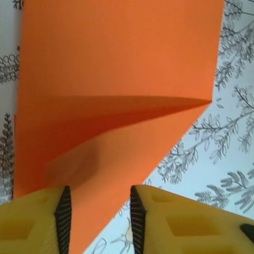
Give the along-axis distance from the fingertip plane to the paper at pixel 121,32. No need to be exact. roughly 5 centimetres
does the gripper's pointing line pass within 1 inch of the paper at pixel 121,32 no
